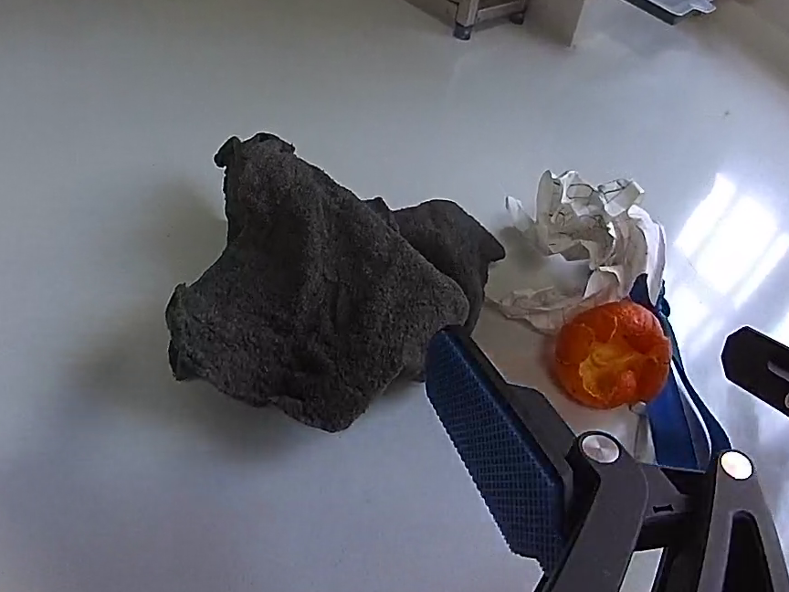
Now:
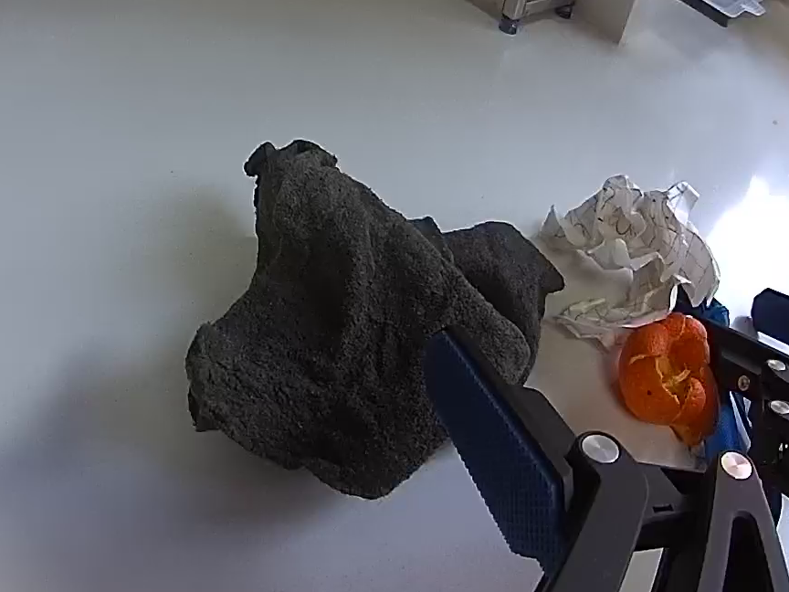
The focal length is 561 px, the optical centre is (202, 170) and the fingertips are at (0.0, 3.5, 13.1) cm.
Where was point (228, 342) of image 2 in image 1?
[202, 300]
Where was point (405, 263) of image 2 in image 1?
[355, 231]
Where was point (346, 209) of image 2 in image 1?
[301, 186]
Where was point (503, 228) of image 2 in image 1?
[446, 205]
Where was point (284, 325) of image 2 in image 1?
[250, 287]
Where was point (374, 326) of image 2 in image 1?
[329, 284]
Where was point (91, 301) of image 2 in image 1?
[80, 277]
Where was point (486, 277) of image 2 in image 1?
[429, 243]
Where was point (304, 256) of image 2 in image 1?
[266, 227]
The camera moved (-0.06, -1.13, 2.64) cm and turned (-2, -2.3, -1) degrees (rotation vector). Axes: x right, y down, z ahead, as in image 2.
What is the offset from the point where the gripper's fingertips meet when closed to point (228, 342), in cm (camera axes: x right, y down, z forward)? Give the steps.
In image 1: (202, 300)
Lens distortion: small
Without the rotation = (202, 300) rotated by (2, 2.3, 1) degrees = (222, 280)
Shift in y = 280 - 342 = -62 px
Pixels from centre = 280 - 170 = 110 px
Depth = (focal length * move down - pixels from centre * move ahead) / shift = (561 * (-1.13) - 110 * 2.64) / (-62) = (-633.93 - 290.4) / (-62) = -924.33 / (-62) = 14.9 cm
Right of the camera = (x - centre x) * depth / focal length = (228 - 202) * 14.9 / 561 = 0.7 cm
Down from the camera = (y - centre y) * depth / focal length = (342 - 170) * 14.9 / 561 = 4.6 cm
From the fingertips = (right, down, depth) - fingertips = (0.7, 4.6, 14.9) - (0.0, 3.5, 13.1) = (0.7, 1.1, 1.8) cm
Would the fingertips close on that exact spot? maybe
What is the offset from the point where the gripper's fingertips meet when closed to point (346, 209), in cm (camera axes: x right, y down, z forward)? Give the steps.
In image 1: (301, 186)
Lens distortion: small
Without the rotation = (301, 186) rotated by (2, 2.3, 1) degrees = (324, 168)
Shift in y = 168 - 209 = -41 px
Pixels from centre = 168 - 170 = -2 px
Depth = (focal length * move down - pixels from centre * move ahead) / shift = (561 * (-1.13) - (-2) * 2.64) / (-41) = (-633.93 - (-5.28)) / (-41) = -628.65 / (-41) = 15.3 cm
Right of the camera = (x - centre x) * depth / focal length = (346 - 202) * 15.3 / 561 = 3.9 cm
Down from the camera = (y - centre y) * depth / focal length = (209 - 170) * 15.3 / 561 = 1.1 cm
From the fingertips = (right, down, depth) - fingertips = (3.9, 1.1, 15.3) - (0.0, 3.5, 13.1) = (3.9, -2.4, 2.2) cm
Would the fingertips close on that exact spot? no
